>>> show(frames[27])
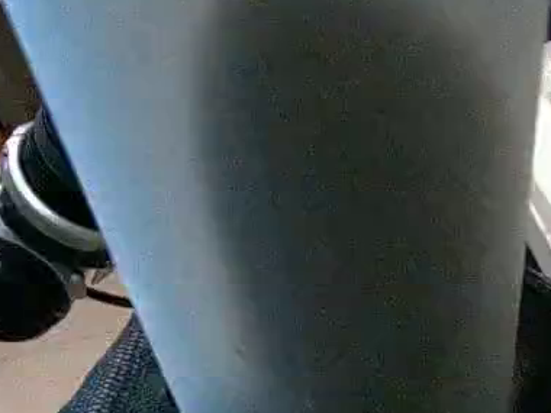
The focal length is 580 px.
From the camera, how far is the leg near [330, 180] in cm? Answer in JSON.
{"value_cm": 4.3}
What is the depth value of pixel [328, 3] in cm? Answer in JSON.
{"value_cm": 3.8}
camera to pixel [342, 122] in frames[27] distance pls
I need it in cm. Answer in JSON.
{"value_cm": 4.1}
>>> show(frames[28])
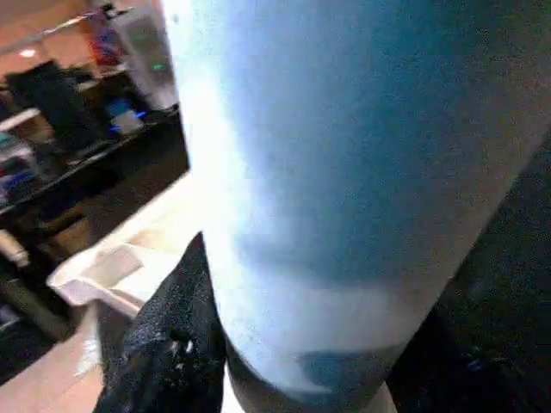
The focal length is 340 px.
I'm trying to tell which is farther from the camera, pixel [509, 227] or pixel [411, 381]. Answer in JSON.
{"value": "pixel [509, 227]"}
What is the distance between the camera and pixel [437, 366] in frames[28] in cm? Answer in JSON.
{"value_cm": 6.8}
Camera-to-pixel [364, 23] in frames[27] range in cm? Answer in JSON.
{"value_cm": 3.9}
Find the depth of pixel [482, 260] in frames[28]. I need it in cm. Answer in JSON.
{"value_cm": 22.2}
